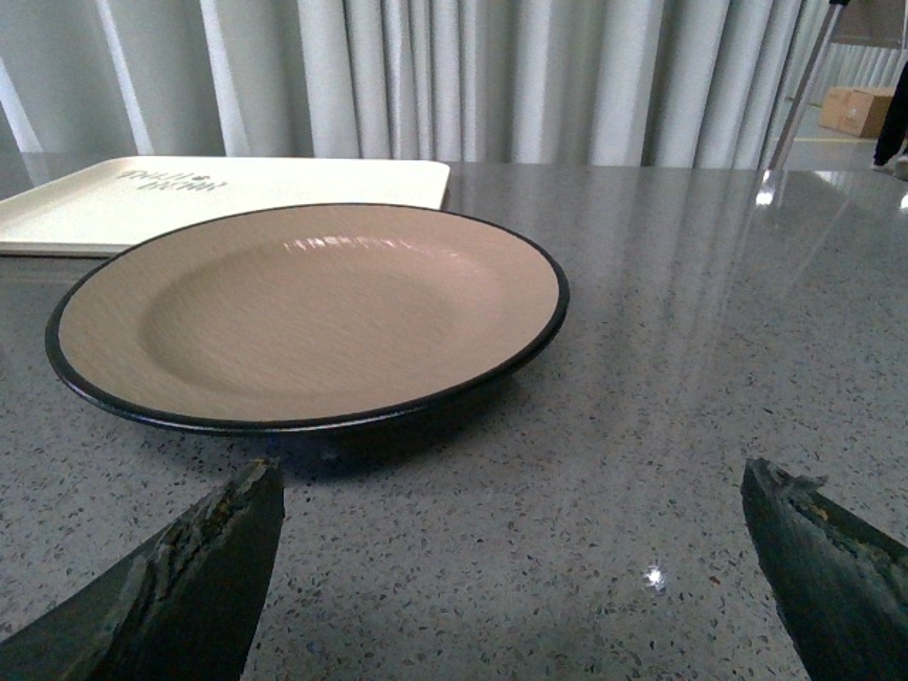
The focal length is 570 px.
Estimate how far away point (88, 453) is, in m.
0.23
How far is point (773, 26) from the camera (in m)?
0.59
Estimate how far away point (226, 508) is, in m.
0.08
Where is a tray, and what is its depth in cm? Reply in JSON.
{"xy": [214, 192], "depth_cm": 55.4}
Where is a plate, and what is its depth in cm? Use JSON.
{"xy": [314, 304], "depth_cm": 30.3}
